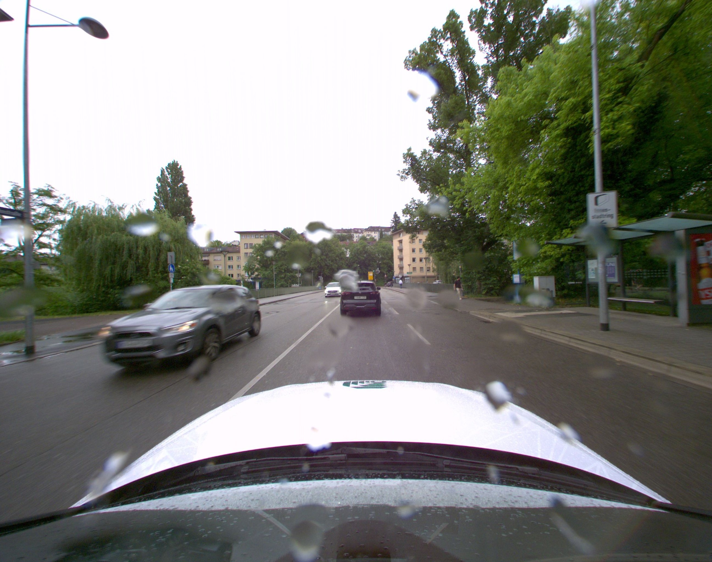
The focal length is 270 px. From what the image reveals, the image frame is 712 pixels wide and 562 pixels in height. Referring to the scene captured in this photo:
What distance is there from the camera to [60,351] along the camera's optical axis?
24.2 ft

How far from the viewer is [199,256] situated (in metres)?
22.8

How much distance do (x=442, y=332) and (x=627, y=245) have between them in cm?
1021

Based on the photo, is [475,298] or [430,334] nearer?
[430,334]

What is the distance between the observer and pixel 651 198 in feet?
36.1

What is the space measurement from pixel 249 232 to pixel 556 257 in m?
80.6

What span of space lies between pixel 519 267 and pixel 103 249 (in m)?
26.3

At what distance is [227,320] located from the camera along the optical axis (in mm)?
6421

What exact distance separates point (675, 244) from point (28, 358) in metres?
16.5

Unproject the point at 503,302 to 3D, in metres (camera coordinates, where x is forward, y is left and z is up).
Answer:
(15.32, -8.19, -1.34)

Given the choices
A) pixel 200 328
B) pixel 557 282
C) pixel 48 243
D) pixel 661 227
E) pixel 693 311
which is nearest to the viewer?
pixel 200 328

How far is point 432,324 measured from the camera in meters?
9.21

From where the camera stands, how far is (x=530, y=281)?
1497cm

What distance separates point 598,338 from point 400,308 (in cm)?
981

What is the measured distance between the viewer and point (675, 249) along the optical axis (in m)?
6.69

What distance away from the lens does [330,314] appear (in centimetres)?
1278

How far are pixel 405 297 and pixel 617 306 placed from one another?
49.3 feet

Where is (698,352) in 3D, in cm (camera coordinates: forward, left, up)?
(455, -577, -123)

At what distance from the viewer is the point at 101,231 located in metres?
19.3

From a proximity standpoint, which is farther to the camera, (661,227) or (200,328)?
(661,227)

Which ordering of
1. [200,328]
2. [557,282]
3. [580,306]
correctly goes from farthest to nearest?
[557,282] > [580,306] > [200,328]

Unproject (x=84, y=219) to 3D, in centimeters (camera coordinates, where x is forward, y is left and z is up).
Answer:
(1799, 1868, 401)

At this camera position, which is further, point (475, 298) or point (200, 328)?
point (475, 298)
